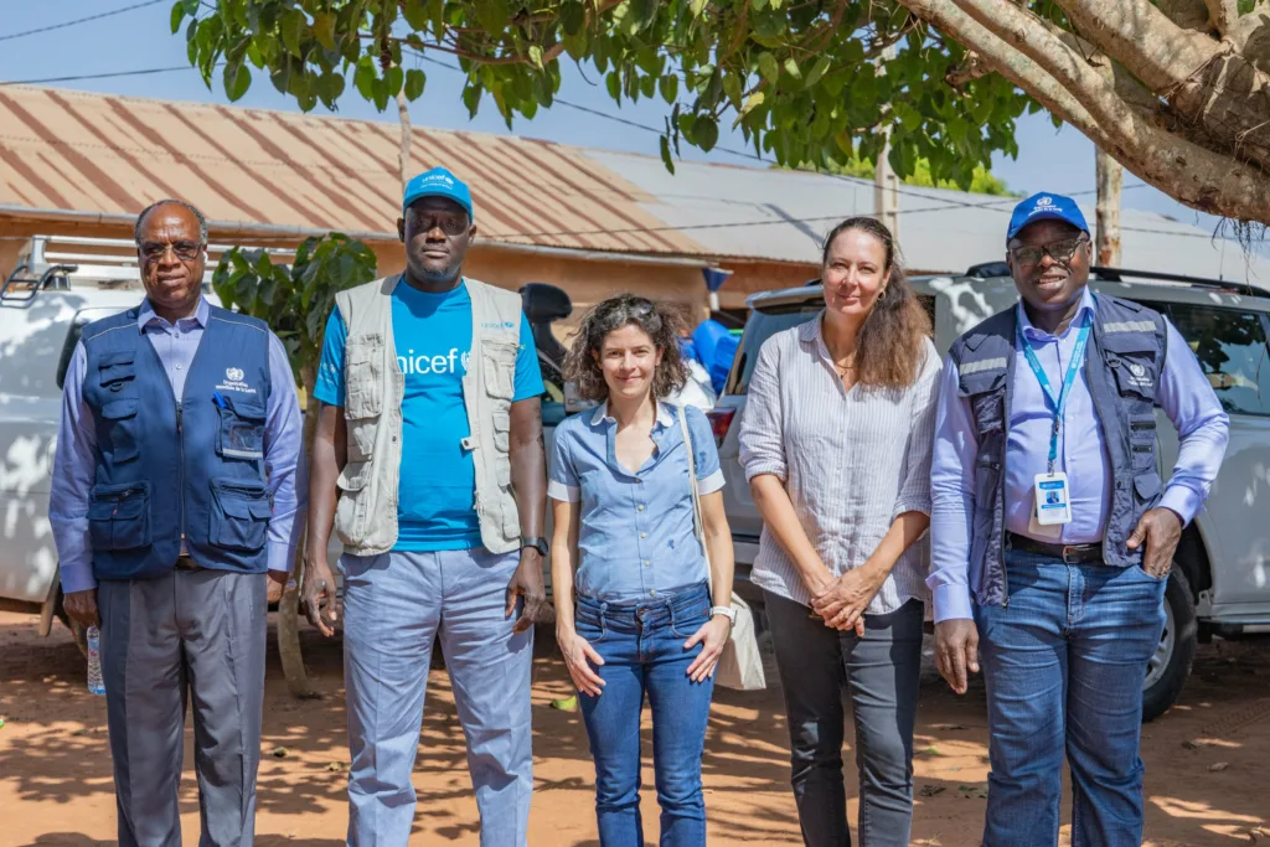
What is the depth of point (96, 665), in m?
4.383
